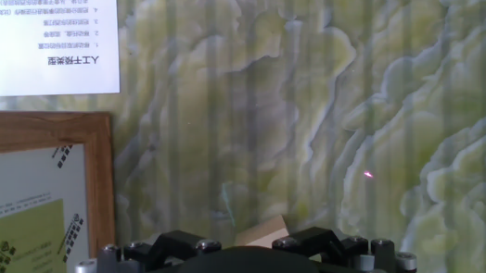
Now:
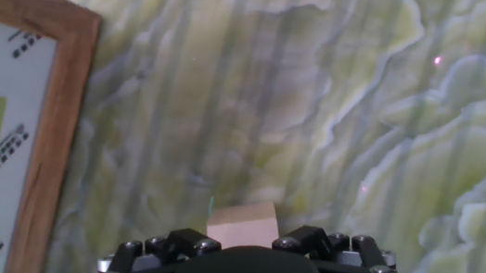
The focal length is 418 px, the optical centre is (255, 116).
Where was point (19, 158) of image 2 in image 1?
[81, 239]
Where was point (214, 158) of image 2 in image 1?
[226, 194]
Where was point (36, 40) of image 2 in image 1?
[70, 149]
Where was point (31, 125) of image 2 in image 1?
[83, 212]
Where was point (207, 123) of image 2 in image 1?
[213, 169]
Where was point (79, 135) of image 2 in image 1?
[118, 207]
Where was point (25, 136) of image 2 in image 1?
[81, 222]
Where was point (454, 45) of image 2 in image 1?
[383, 55]
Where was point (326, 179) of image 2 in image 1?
[317, 184]
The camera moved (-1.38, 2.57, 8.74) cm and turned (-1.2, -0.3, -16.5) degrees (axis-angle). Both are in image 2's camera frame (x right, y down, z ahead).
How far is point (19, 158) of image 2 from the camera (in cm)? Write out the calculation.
Match in image 1: (81, 239)
Lens distortion: small
With the camera's turn undone = (81, 239) rotated by (1.2, 0.3, 16.5) degrees = (58, 176)
Disparity in x = 58 - 19 = 39 px
Pixels from centre = 58 - 255 = -197 px
Depth = (focal length * move right - pixels from centre * move ahead) / disparity = (418 * (-1.38) - (-197) * 8.74) / 39 = (-576.84 - (-1721.78)) / 39 = 1144.94 / 39 = 29.4 cm
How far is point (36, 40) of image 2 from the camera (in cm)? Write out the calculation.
Match in image 1: (70, 149)
Lens distortion: small
With the camera's turn undone = (70, 149) rotated by (1.2, 0.3, 16.5) degrees = (72, 87)
Disparity in y = 87 - 40 = 47 px
Pixels from centre = 87 - 116 = -29 px
Depth = (focal length * move down - pixels from centre * move ahead) / disparity = (418 * 2.57 - (-29) * 8.74) / 47 = (1074.26 - (-253.46)) / 47 = 1327.72 / 47 = 28.2 cm
